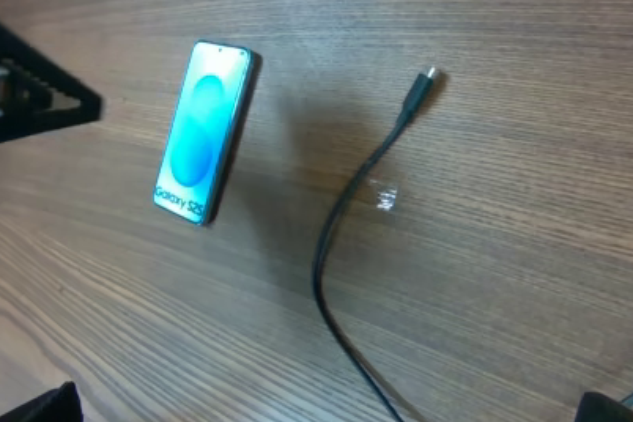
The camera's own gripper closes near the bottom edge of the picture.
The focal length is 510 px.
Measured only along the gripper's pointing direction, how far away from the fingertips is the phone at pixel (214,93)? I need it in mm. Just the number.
346
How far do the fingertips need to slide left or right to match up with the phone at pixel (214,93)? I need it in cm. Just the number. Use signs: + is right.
-9.3
